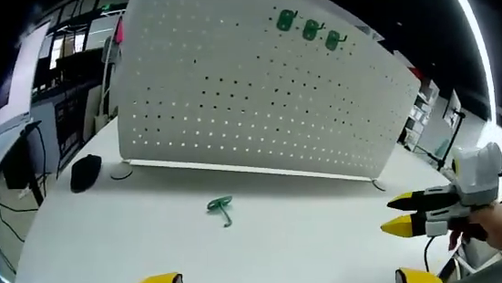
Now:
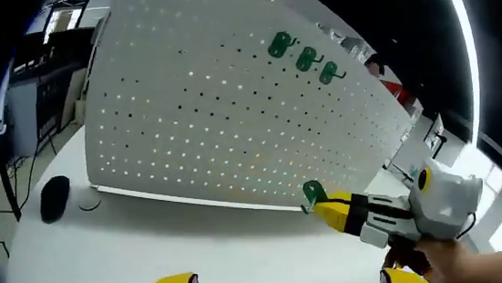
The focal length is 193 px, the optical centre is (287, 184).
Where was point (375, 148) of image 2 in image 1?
[390, 110]
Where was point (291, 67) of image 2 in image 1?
[298, 37]
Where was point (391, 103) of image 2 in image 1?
[397, 66]
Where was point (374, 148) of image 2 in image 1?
[389, 110]
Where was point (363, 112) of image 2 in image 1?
[371, 75]
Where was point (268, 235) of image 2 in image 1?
[297, 195]
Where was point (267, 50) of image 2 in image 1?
[275, 25]
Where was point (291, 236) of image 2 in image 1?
[319, 197]
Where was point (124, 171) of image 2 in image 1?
[154, 143]
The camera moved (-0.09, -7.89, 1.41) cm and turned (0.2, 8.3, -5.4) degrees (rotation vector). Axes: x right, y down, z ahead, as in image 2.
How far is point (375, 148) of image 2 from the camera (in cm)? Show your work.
In image 1: (390, 110)
Lens distortion: too large to triangulate
Depth by eye: about 47.8 cm
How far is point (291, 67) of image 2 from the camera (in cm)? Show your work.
In image 1: (298, 37)
Lens distortion: too large to triangulate
Depth by eye: about 26.2 cm
